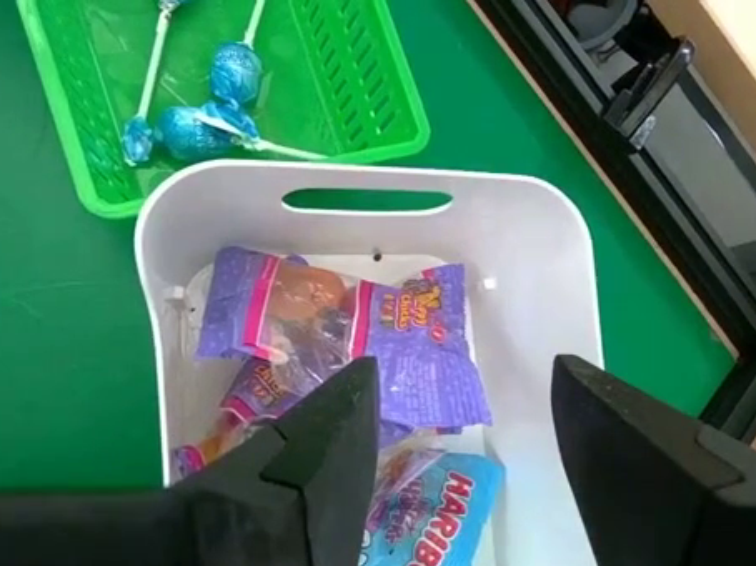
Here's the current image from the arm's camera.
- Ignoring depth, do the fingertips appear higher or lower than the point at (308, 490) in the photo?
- higher
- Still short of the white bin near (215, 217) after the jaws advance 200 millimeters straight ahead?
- no
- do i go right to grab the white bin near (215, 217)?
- no
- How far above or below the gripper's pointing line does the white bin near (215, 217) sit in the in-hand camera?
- up by 20 millimeters
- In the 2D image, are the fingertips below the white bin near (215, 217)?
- yes
